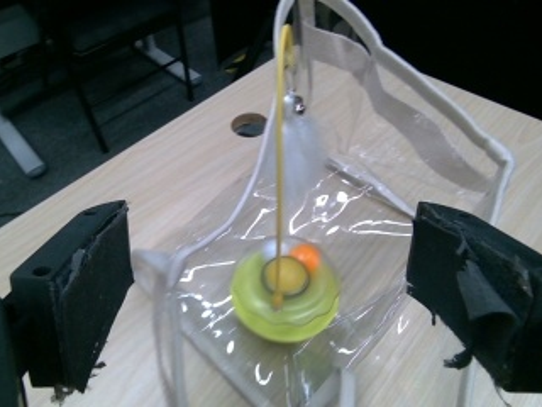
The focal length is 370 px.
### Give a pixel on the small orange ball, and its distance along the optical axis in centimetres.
(305, 255), 30.4 cm

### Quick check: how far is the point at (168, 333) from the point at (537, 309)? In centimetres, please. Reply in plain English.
Roughly 30.1 cm.

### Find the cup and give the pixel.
The camera can't see the cup from here.

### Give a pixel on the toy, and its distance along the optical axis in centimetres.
(285, 297), 28.2 cm

